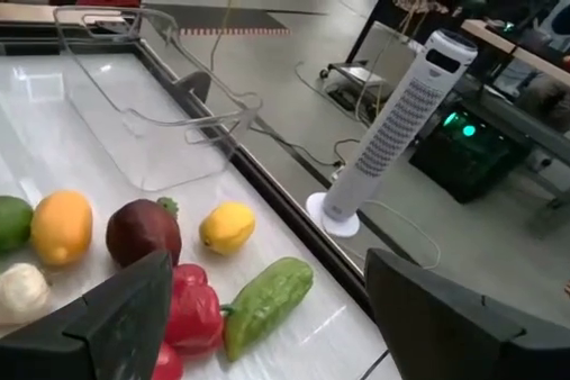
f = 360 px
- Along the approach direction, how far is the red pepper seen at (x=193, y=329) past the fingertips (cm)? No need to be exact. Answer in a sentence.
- To be level with the red pepper seen at (x=193, y=329), the gripper must still advance 14 centimetres.
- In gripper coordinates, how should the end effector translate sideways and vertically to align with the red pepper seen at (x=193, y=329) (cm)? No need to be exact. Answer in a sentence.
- In the gripper frame, pointing the fingers straight at the red pepper seen at (x=193, y=329) calls for a shift of 4 centimetres to the left and 14 centimetres down.
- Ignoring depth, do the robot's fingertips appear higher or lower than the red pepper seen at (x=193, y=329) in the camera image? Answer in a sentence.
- In the camera image, the robot's fingertips appear higher than the red pepper seen at (x=193, y=329).
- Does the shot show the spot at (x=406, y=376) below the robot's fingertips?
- Yes.
